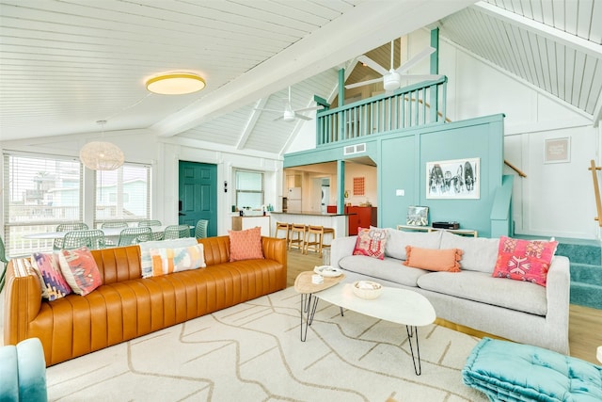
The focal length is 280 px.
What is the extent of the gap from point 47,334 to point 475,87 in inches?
299

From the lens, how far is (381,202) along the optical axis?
5895mm

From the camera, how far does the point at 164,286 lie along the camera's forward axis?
266cm

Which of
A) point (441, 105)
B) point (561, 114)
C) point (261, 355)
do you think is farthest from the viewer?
point (441, 105)

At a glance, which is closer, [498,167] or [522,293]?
[522,293]

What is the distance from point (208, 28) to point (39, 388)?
2311mm

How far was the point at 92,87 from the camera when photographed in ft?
9.21

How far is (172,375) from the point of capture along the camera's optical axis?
76.4 inches

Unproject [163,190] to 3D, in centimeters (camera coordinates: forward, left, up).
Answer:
(609, 300, 23)

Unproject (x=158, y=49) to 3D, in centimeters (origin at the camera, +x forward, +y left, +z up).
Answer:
(225, 115, 122)

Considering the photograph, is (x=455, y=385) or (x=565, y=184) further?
(x=565, y=184)

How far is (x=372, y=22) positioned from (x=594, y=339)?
3317 millimetres

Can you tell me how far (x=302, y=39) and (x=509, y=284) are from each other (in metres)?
2.82

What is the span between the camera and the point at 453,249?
307 cm

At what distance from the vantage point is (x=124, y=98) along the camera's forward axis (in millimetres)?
3383

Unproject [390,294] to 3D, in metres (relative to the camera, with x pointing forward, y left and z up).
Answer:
(2.36, -0.76, -0.78)

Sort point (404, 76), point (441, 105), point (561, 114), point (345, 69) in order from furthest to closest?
point (345, 69) > point (441, 105) > point (561, 114) > point (404, 76)

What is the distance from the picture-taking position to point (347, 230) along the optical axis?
687 cm

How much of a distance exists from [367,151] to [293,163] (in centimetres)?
256

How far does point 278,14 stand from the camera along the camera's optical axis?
6.74 feet

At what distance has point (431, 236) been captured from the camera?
11.3 feet

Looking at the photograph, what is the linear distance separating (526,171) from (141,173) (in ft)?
25.2

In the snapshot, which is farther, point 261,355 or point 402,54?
point 402,54
